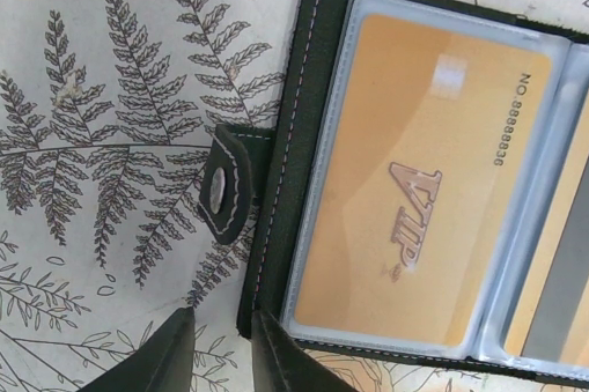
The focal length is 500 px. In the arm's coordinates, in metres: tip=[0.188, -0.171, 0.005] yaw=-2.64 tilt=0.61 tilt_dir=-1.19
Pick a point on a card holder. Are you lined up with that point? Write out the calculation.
Card holder: pixel (486, 236)
Spot straight below the gripper: (223, 314)
Gap right in the image ≈ 0.075 m
Gap up in the image ≈ 0.025 m
Image right, in the arm's axes = (cos(yaw), sin(yaw)) = (cos(-2.64), sin(-2.64)) = (-0.877, -0.481)
Image up, in the arm's axes = (-sin(yaw), cos(yaw)) = (0.481, -0.877)
Move = gap right * image right + gap up * image up = 0.075 * (-0.877, -0.481) + 0.025 * (0.481, -0.877) = (-0.054, -0.058) m
Goal = tip + move = (0.188, -0.171) + (-0.054, -0.058) = (0.134, -0.229) m
Length of the move = sqrt((-0.054)^2 + (-0.058)^2) = 0.079 m
Lined up (within 0.02 m)? 0.079 >= 0.02, so no
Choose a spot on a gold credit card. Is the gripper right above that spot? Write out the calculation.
Gold credit card: pixel (444, 89)
Spot straight below the gripper: (223, 314)
Gap right in the image ≈ 0.058 m
Gap up in the image ≈ 0.065 m
Image right, in the arm's axes = (cos(yaw), sin(yaw)) = (cos(-2.64), sin(-2.64)) = (-0.877, -0.481)
Image up, in the arm's axes = (-sin(yaw), cos(yaw)) = (0.481, -0.877)
Move = gap right * image right + gap up * image up = 0.058 * (-0.877, -0.481) + 0.065 * (0.481, -0.877) = (-0.020, -0.085) m
Goal = tip + move = (0.188, -0.171) + (-0.020, -0.085) = (0.168, -0.256) m
Length of the move = sqrt((-0.020)^2 + (-0.085)^2) = 0.087 m
Lined up (within 0.02 m)? 0.087 >= 0.02, so no
